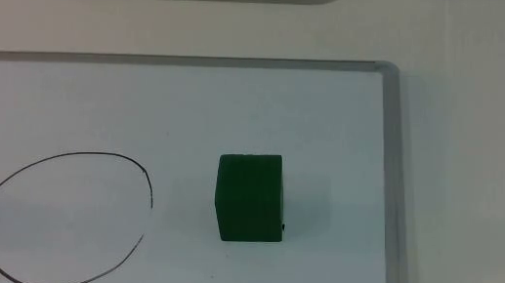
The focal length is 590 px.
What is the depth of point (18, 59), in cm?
63.8
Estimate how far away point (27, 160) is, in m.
0.538
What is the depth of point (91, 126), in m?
0.566
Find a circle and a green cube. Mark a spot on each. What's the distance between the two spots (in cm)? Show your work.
Circle: at (71, 154), depth ≈ 54.2 cm
Green cube: at (248, 199), depth ≈ 43.4 cm
Difference across the image ≈ 17.3 cm
Depth difference = 54.2 - 43.4 = 10.8 cm
Total distance = √(difference across the image² + depth difference²) = √(17.3² + 10.8²) = 20.4 cm
